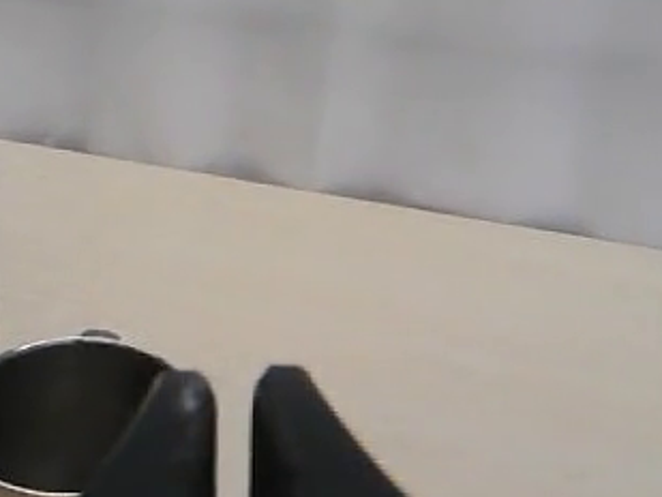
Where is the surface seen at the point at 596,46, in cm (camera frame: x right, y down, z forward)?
(15.1, -11.7, 62.9)

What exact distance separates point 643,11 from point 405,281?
20.0cm

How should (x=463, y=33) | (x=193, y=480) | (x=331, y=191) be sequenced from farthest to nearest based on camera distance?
(x=331, y=191) > (x=463, y=33) > (x=193, y=480)

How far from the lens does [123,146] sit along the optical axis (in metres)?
0.716

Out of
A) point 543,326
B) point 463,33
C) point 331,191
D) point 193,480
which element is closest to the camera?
point 193,480

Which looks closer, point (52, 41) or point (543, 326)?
point (543, 326)

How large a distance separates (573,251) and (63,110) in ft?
1.137

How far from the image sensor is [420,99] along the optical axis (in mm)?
663

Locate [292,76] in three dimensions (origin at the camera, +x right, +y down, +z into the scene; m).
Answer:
(-0.024, -0.110, 0.669)

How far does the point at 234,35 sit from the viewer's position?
661 mm

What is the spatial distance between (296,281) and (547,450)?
172mm

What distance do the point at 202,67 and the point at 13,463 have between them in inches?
14.05

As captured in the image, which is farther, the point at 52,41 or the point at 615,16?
the point at 52,41

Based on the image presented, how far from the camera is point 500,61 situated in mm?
642

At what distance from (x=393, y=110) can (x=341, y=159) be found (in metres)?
0.049

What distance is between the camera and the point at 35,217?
2.071 ft

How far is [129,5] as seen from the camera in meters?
0.662

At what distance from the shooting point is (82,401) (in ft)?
1.273

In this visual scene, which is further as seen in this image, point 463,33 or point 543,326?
point 463,33

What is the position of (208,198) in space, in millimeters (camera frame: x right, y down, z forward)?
(-79, -33, 684)

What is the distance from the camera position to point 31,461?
1.267 feet

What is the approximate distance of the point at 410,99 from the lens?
26.15 inches

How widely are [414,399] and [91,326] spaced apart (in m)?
0.165
